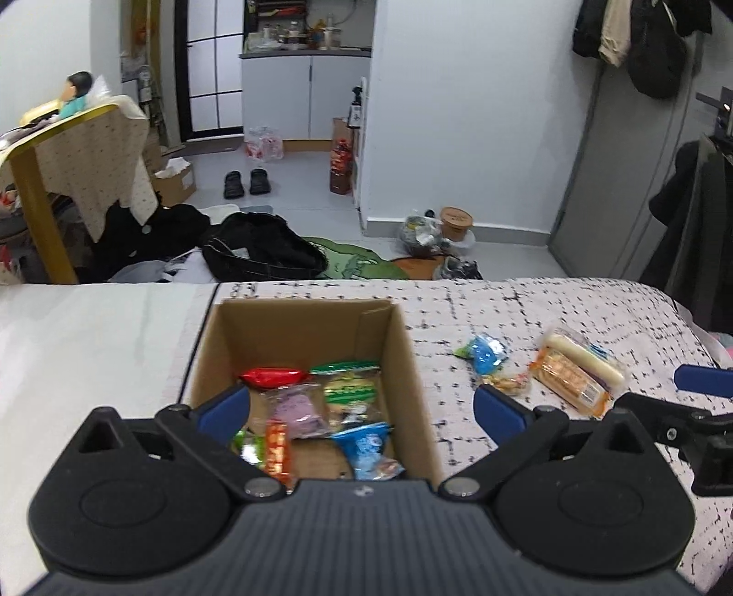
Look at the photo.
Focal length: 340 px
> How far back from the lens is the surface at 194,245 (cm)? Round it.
117 centimeters
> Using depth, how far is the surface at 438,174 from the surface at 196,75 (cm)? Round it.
238 centimeters
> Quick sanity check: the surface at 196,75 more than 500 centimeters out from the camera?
No
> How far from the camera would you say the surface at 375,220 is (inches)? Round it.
56 inches
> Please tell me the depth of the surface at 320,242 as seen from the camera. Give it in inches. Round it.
54 inches
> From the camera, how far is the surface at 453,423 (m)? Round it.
0.31 meters
